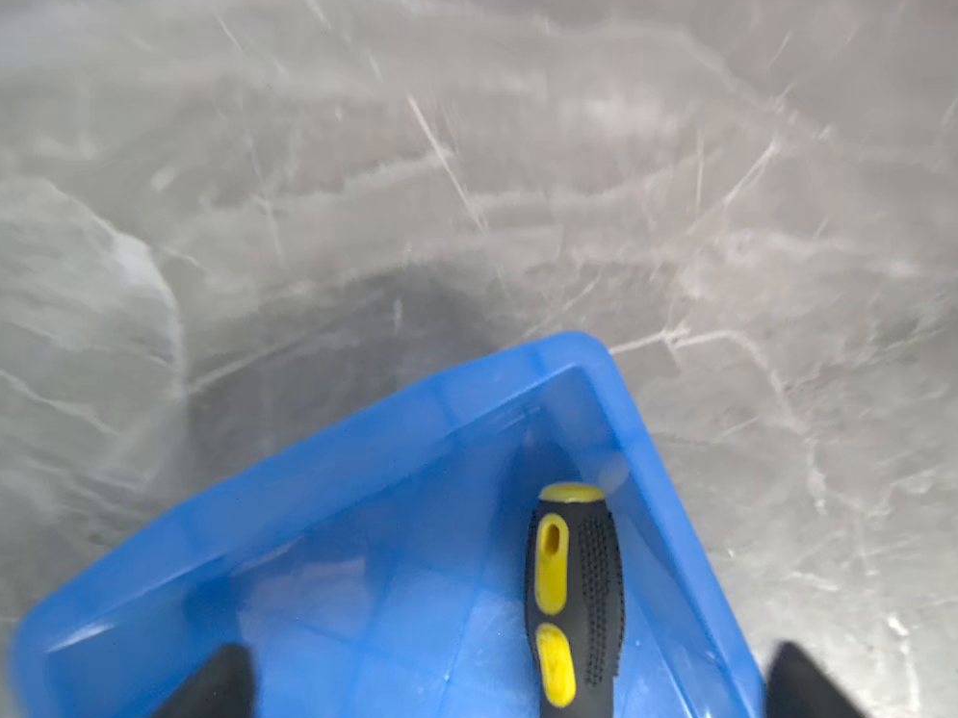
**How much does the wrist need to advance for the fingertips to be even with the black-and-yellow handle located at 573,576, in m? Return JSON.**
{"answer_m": 0.056}

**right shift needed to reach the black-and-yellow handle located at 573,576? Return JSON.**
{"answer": true}

